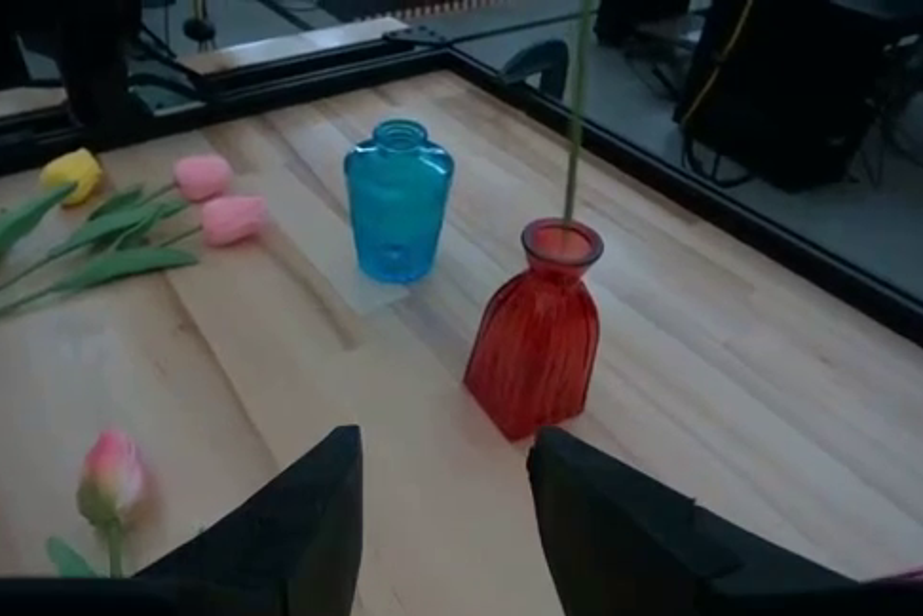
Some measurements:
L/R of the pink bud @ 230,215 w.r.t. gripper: left
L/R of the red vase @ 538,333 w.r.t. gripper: right
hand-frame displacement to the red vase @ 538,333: 5.7 cm right, 4.2 cm down, 17.9 cm forward
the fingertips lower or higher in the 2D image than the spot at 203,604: higher
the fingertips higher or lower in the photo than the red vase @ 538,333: lower
